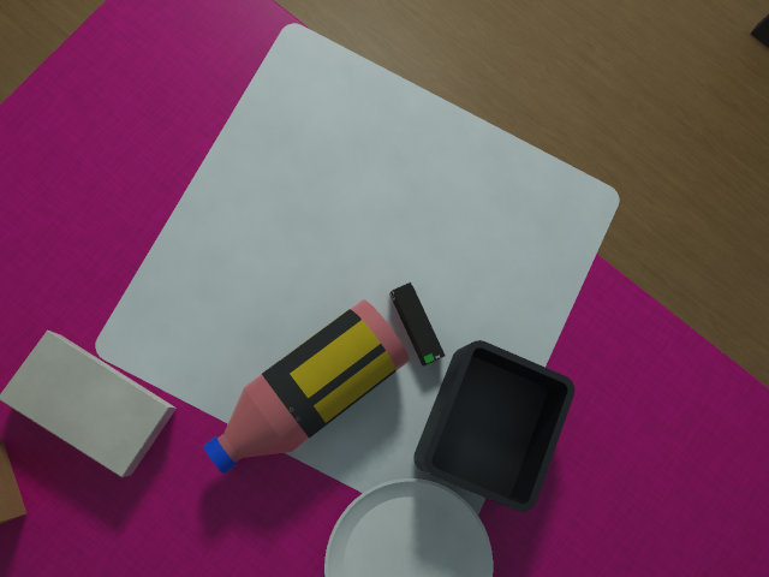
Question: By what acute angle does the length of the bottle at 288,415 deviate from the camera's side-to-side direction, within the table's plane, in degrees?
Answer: ~38°

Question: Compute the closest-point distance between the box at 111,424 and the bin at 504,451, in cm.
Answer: ~21.9 centimeters

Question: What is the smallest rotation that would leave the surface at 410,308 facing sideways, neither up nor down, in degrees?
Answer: ~90°

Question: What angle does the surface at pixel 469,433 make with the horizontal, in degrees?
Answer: ~0°

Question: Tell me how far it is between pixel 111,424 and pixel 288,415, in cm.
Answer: ~15.3 centimeters

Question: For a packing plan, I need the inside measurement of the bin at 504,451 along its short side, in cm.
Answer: ~8.9 centimeters

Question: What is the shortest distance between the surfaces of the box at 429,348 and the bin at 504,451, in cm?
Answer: ~0.9 centimeters

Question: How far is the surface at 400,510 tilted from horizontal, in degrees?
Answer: ~0°

